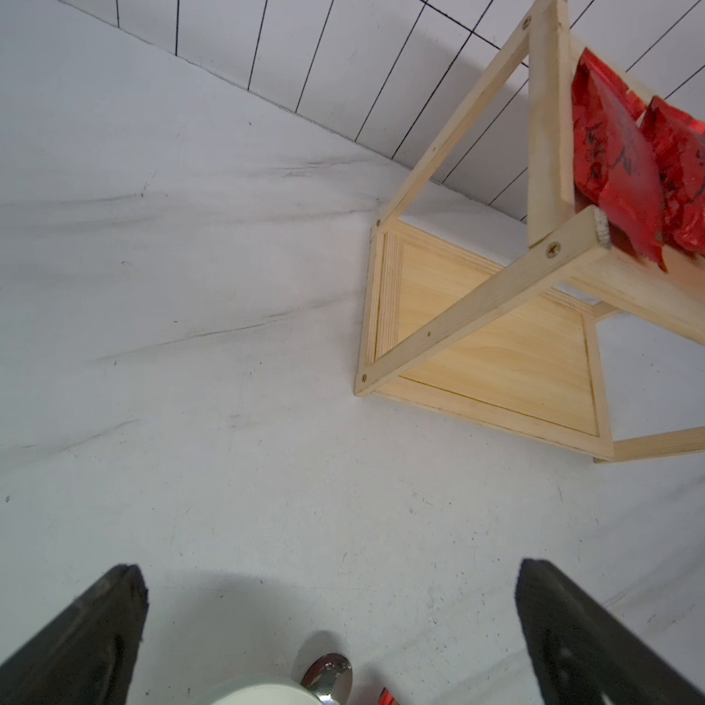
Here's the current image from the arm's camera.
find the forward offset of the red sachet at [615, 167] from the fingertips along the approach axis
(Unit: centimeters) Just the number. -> 13.0
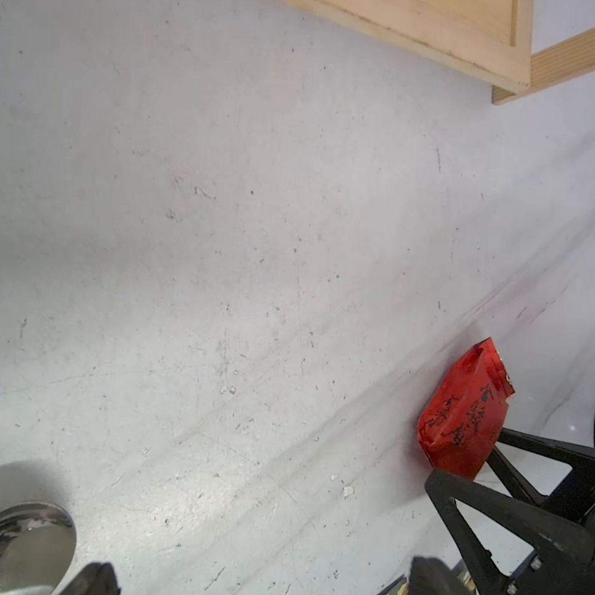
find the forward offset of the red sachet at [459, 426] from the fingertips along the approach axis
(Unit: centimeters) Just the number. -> 14.6
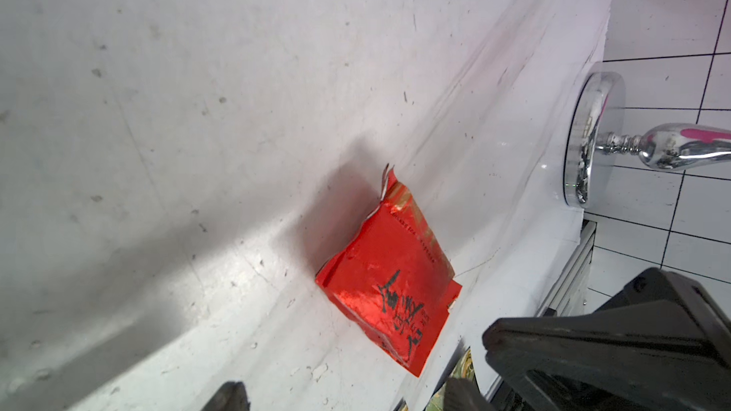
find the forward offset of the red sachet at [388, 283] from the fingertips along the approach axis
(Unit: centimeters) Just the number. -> 4.4
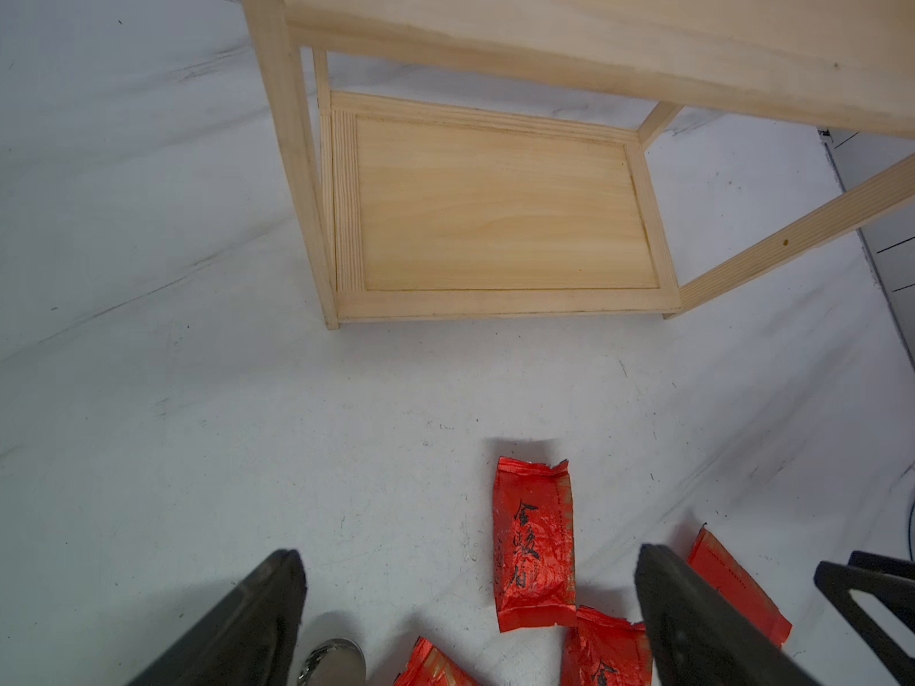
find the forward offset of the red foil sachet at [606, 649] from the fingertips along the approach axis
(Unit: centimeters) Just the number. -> 7.4
